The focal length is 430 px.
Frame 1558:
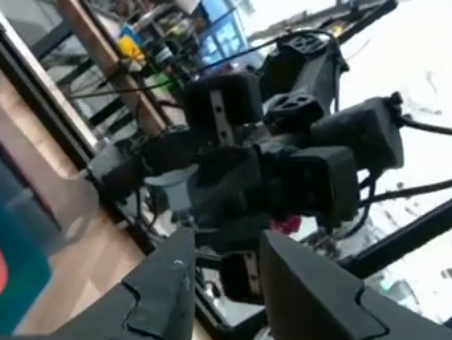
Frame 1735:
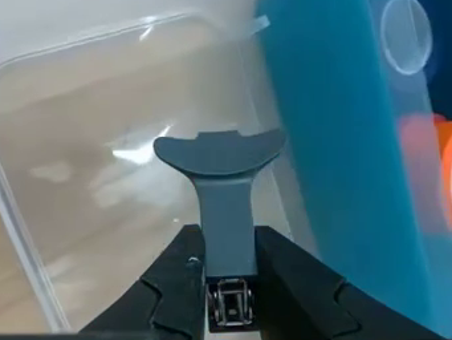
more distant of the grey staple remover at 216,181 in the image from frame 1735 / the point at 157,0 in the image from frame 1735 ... The point at 157,0 in the image from frame 1735.
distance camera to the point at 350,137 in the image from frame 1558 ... 37.2 cm.
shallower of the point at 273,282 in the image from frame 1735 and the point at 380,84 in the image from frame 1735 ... The point at 273,282 in the image from frame 1735.
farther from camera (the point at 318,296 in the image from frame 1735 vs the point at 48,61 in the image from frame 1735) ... The point at 48,61 in the image from frame 1735.
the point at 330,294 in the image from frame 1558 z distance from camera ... 7.1 cm.
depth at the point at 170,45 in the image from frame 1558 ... 170.8 cm.
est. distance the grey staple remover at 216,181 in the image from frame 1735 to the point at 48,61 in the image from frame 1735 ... 10.1 cm.
